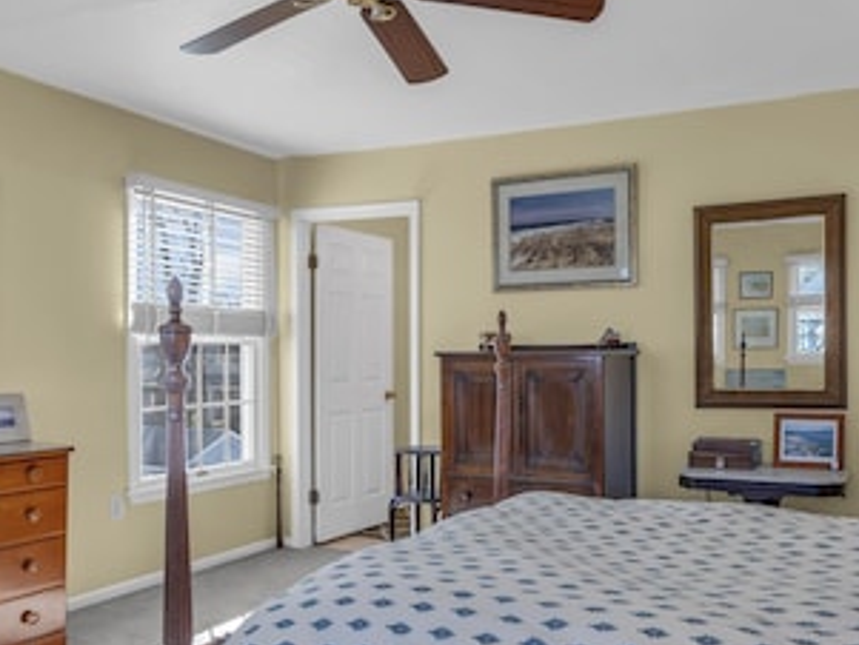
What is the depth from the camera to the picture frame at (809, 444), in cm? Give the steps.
Opposite edges: (773, 440), (845, 440)
Physical span parallel to the image plane: about 35.0 cm
Apparent span = 845 - 773 = 72 px
Focal length: about 830 px
Depth = focal length * physical span / apparent span = 830 * 35.0 / 72 = 403.5 cm
